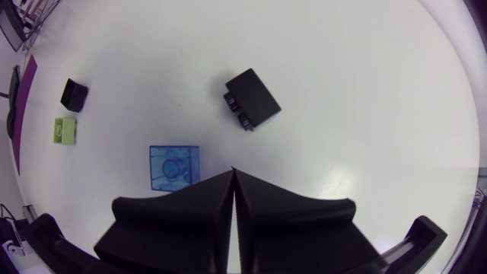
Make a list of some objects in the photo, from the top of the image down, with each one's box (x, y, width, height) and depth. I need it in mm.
- black rectangular toy brick: [224, 68, 58, 62], 96 mm
- blue translucent toy brick: [150, 146, 49, 46], 110 mm

